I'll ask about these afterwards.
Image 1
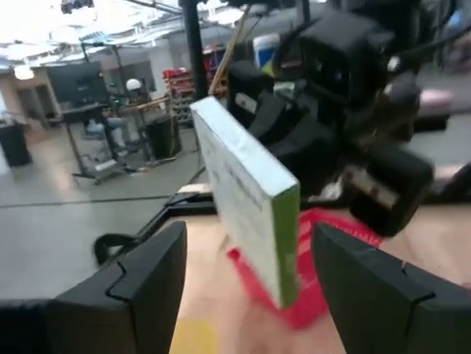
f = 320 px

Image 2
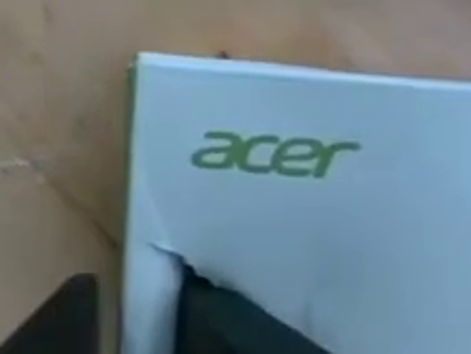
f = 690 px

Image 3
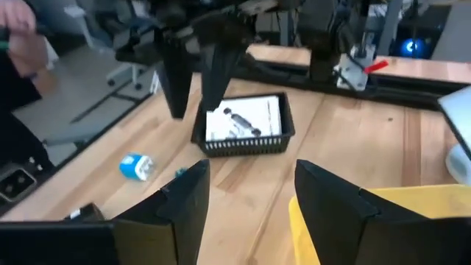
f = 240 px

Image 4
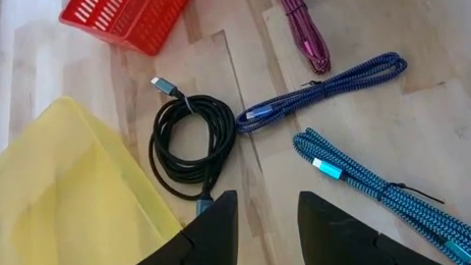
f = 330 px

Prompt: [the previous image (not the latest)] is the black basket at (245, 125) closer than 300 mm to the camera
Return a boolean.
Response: False

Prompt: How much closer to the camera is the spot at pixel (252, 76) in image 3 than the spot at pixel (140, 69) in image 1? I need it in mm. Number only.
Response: 3815

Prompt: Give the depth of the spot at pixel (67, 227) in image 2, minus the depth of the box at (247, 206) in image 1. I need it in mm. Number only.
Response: -68

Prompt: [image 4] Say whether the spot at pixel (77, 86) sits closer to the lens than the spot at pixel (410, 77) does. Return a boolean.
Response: False

